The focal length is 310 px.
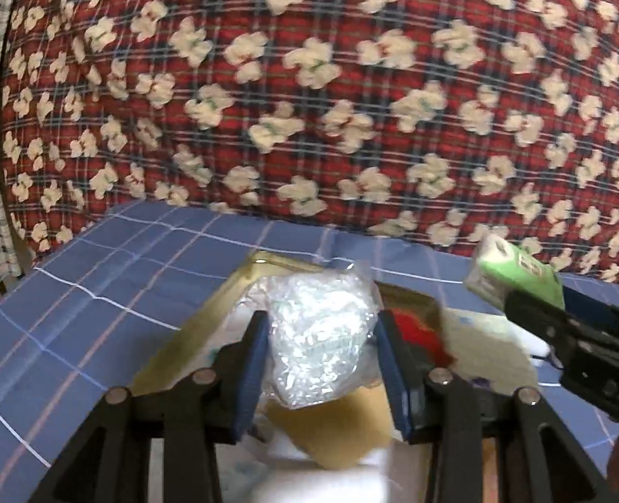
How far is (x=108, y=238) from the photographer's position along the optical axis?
384 millimetres

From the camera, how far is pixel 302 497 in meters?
0.129

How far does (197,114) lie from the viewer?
40.4 cm

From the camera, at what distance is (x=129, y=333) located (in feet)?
0.818

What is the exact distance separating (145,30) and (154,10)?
1.40 inches

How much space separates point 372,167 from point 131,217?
0.400 m

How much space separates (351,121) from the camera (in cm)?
38.8

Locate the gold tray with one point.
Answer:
(212,310)

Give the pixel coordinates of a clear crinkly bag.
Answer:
(319, 335)

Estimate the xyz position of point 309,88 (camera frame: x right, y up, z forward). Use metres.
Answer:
(-0.002, 0.219, 0.369)

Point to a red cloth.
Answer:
(419, 332)

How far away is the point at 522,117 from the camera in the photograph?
348mm

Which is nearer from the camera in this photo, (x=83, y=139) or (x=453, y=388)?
(x=453, y=388)

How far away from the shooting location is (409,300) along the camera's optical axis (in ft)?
0.955

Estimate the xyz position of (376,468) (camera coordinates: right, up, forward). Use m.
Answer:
(0.040, -0.135, 0.149)

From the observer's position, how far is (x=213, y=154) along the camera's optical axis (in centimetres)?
44.1

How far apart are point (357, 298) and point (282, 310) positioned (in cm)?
3.2

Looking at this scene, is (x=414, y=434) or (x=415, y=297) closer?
(x=414, y=434)

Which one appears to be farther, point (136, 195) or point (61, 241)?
point (61, 241)

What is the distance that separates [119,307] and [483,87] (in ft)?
1.773
